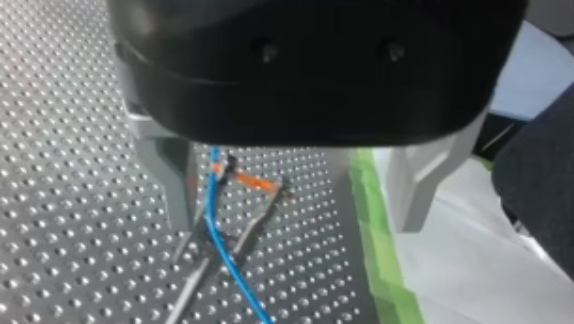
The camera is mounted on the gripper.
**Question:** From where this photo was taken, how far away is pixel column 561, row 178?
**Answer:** 85.7 centimeters

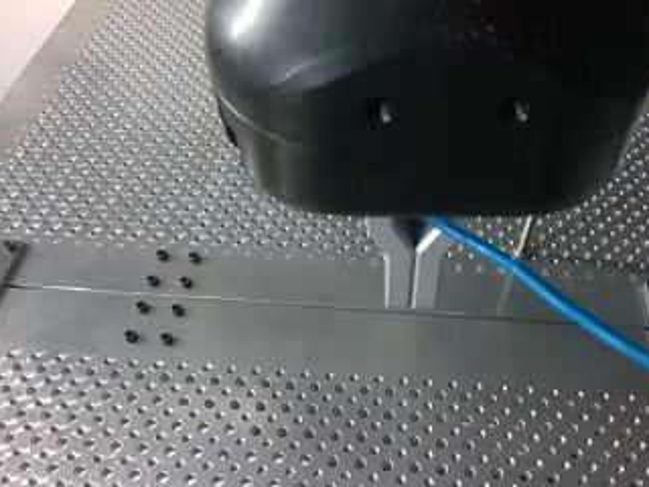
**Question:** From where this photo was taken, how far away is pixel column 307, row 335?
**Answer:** 52.2 centimeters

